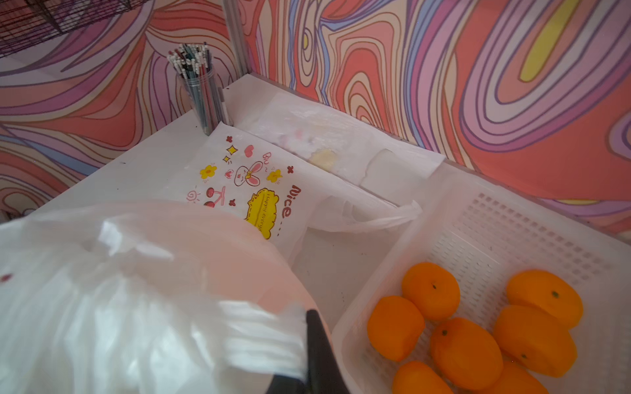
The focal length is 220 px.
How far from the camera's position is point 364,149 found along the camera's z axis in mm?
531

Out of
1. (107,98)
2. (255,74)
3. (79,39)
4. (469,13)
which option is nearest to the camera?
(469,13)

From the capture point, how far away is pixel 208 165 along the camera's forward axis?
533 mm

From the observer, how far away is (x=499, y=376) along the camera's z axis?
257 mm

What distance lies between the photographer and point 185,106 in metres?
0.707

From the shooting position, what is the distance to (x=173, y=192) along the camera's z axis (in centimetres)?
49.6

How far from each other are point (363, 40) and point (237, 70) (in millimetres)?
475

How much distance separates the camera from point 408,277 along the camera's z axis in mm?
337

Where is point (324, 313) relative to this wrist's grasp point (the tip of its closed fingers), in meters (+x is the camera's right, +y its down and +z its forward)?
(0.031, 0.125, 0.259)

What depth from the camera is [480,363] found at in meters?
0.258

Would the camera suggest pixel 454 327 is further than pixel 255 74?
No

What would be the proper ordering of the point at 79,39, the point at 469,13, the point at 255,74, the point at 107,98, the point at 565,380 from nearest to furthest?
the point at 565,380 → the point at 469,13 → the point at 79,39 → the point at 107,98 → the point at 255,74

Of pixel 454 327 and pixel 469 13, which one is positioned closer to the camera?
pixel 454 327

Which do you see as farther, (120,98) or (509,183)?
(120,98)

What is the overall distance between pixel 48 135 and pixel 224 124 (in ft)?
1.252

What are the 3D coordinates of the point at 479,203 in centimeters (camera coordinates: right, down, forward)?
(29.2, 1.0, 37.0)

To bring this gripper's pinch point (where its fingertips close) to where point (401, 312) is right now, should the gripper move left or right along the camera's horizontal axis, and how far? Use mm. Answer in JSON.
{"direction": "right", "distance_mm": 123}

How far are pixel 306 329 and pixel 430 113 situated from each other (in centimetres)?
58.2

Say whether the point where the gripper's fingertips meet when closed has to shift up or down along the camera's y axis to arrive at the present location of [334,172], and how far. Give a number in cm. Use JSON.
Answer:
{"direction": "up", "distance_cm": 10.4}

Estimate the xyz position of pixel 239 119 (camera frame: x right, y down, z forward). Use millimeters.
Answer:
(-189, -208, 635)

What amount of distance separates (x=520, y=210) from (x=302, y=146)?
42.4 centimetres

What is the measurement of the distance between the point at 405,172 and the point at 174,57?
0.547 metres

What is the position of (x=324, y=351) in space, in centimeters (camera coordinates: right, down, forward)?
(0.6, 4.6, 7.0)

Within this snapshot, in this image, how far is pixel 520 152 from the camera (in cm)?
45.4

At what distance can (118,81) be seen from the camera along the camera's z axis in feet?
1.812

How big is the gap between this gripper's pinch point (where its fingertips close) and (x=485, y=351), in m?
0.299

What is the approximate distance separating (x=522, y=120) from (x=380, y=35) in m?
0.326
